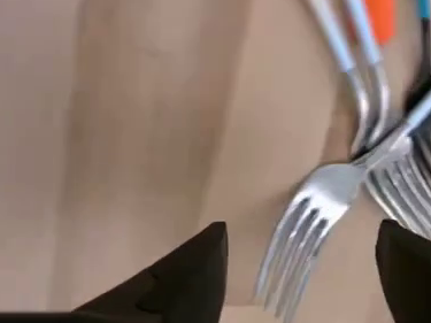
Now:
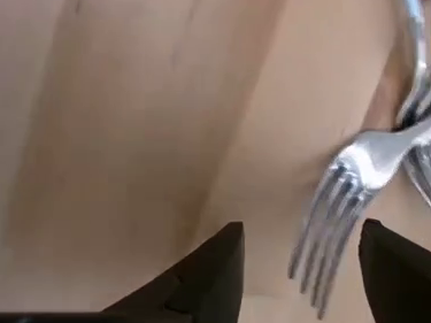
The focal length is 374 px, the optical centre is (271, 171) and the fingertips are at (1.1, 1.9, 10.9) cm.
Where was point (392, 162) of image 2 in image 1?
[348, 189]
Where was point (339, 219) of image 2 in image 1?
[308, 239]
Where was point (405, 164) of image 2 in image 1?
[366, 185]
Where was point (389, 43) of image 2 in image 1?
[334, 88]
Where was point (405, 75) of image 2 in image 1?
[352, 113]
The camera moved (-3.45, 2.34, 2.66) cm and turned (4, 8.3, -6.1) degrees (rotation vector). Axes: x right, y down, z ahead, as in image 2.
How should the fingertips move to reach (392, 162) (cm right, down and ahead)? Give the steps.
Same point in image 1: (348, 189)
Lens distortion: small
Corrected for the turn = (348, 189) rotated by (-4, -8.3, 6.1) degrees = (289, 220)
Shift in x = 289 - 392 = -103 px
Pixels from centre = 289 - 271 = 18 px
Depth = (focal length * move right - pixels from centre * move ahead) / shift = (374 * (-3.45) - 18 * 2.66) / (-103) = (-1290.3 - 47.88) / (-103) = -1338.18 / (-103) = 13.0 cm
Right of the camera = (x - centre x) * depth / focal length = (392 - 271) * 13.0 / 374 = 4.2 cm
Down from the camera = (y - centre y) * depth / focal length = (162 - 171) * 13.0 / 374 = -0.3 cm
Offset = (right, down, depth) - fingertips = (4.2, -0.3, 13.0) - (1.1, 1.9, 10.9) = (3.1, -2.2, 2.1) cm
Between the fingers? no
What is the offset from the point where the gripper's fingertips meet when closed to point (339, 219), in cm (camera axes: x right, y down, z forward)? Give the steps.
Same point in image 1: (308, 239)
Lens distortion: small
Corrected for the turn = (308, 239) rotated by (-4, -8.3, 6.1) degrees = (245, 267)
Shift in x = 245 - 339 = -94 px
Pixels from centre = 245 - 271 = -26 px
Depth = (focal length * move right - pixels from centre * move ahead) / shift = (374 * (-3.45) - (-26) * 2.66) / (-94) = (-1290.3 - (-69.16)) / (-94) = -1221.14 / (-94) = 13.0 cm
Right of the camera = (x - centre x) * depth / focal length = (339 - 271) * 13.0 / 374 = 2.4 cm
Down from the camera = (y - centre y) * depth / focal length = (219 - 171) * 13.0 / 374 = 1.7 cm
Offset = (right, down, depth) - fingertips = (2.4, 1.7, 13.0) - (1.1, 1.9, 10.9) = (1.3, -0.2, 2.1) cm
Between the fingers? no
